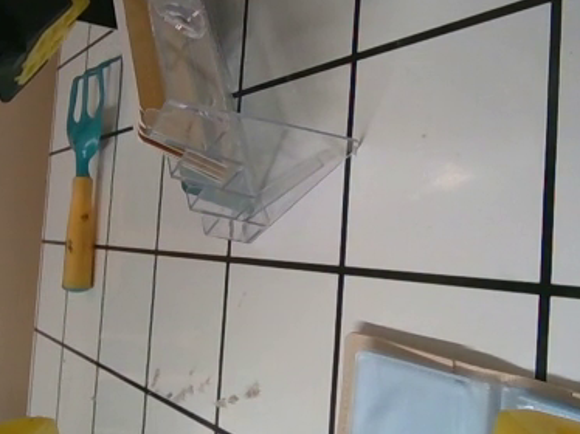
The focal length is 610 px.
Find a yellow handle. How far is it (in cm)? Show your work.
Position in the image: (81, 233)
Edge pixels: (77, 290), (81, 177)
Apparent span = sqrt((81 - 77)^2 + (290 - 177)^2) = 113 px
Actual span: about 10.0 cm
Distance = focal length * actual span / apparent span = 610 * 10.0 / 113 = 54.0 cm
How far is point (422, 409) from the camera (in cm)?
22.6
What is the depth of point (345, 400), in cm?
27.0
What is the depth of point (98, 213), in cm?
55.1
